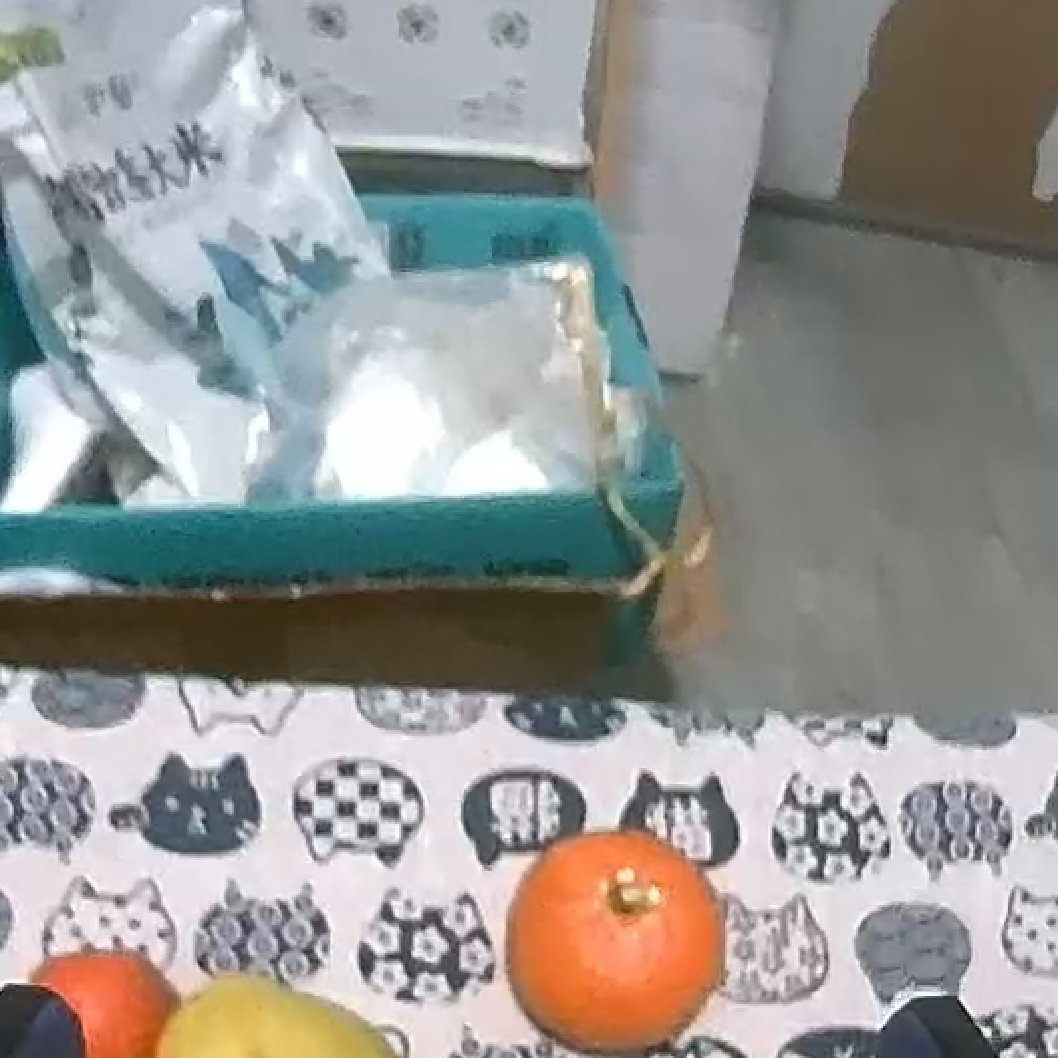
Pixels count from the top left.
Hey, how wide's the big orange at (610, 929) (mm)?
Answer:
around 60mm
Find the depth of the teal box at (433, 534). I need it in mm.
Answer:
around 539mm
